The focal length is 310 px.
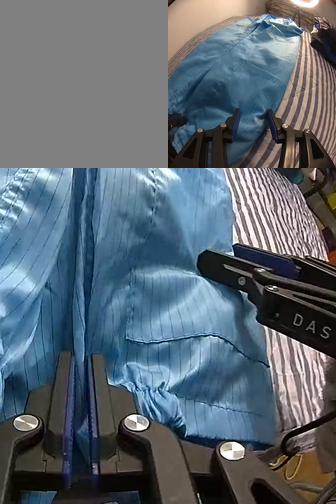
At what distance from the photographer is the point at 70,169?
5.17 inches

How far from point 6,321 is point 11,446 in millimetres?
51

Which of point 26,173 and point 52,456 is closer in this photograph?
point 52,456

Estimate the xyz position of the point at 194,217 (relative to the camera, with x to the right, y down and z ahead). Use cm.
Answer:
(1.8, -6.8, 17.7)

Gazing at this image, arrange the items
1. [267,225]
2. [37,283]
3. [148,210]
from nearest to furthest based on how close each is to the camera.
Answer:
[37,283], [148,210], [267,225]

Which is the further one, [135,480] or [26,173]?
[26,173]

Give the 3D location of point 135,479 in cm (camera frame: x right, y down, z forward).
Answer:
(-0.6, 3.6, 7.3)

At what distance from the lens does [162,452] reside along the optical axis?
7.5cm

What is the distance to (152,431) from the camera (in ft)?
0.27

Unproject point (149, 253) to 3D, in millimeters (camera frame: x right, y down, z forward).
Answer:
(-8, -40, 150)

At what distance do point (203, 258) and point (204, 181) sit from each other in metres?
0.07

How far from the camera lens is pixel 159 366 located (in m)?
0.13

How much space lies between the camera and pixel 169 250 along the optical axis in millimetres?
157

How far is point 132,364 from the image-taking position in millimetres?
128

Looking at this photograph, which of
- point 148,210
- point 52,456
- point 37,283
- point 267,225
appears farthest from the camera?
point 267,225

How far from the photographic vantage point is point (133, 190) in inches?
5.75

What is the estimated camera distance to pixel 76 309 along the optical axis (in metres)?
0.12

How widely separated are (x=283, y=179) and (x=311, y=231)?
12.4 cm

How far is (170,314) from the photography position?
0.14m

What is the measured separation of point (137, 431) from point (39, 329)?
2.37 inches

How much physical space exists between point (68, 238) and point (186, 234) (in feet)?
0.22

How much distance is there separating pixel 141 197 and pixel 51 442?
0.12 metres

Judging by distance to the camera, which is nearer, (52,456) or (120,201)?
(52,456)
